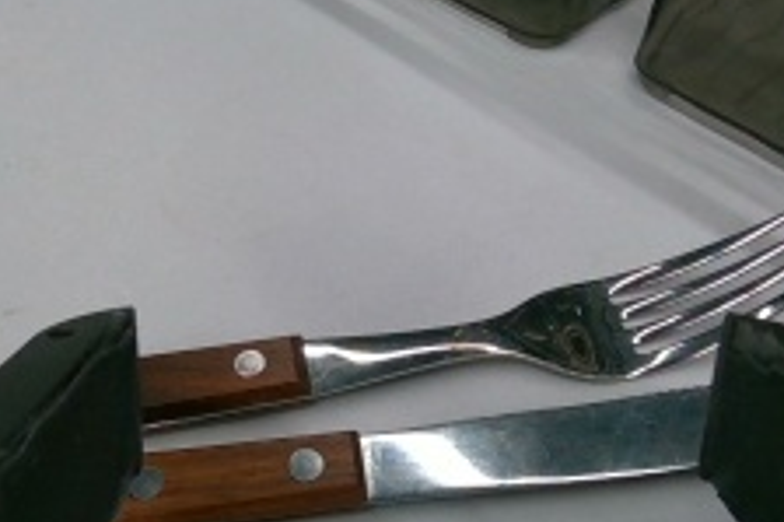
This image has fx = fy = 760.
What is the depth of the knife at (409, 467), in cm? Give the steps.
Real span ≈ 1.2 cm
Endpoints: (405, 432), (413, 498)
Span in pixels = √((413 − 405)² + (498 − 432)²) = 66 px
Depth = focal length × real span ÷ span in pixels = 760 × 1.2 ÷ 66 = 13.8 cm
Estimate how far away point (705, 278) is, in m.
0.161
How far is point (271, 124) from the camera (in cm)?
19.8
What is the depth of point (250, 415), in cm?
14.6
